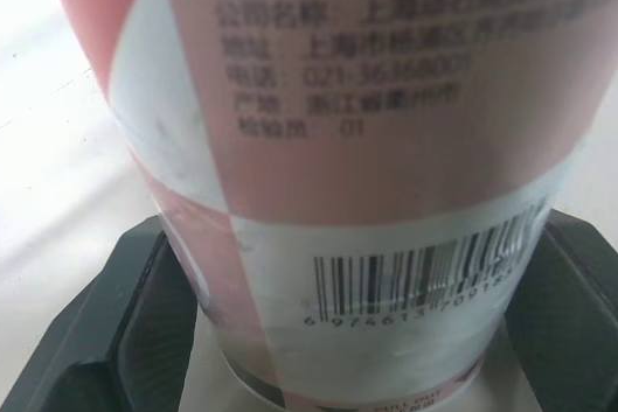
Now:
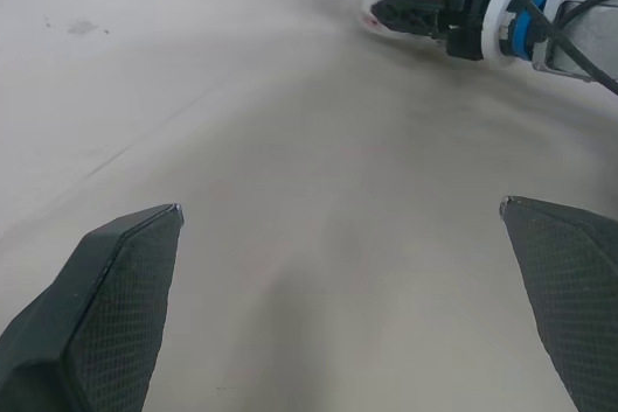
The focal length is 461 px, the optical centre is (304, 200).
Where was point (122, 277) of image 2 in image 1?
on the gripper
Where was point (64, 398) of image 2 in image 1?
on the gripper
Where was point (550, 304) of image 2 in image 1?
on the gripper
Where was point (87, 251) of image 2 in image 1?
on the gripper
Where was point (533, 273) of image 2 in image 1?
on the gripper
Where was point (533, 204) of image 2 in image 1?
on the gripper
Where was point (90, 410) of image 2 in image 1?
on the gripper
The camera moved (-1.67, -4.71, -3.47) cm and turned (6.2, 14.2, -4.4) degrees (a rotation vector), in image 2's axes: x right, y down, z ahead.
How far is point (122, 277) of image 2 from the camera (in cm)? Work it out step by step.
In image 1: it moves with the camera, so can't triangulate
Estimated depth ≈ 7.0 cm
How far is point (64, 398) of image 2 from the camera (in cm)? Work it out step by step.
In image 1: it moves with the camera, so can't triangulate
Estimated depth ≈ 5.8 cm
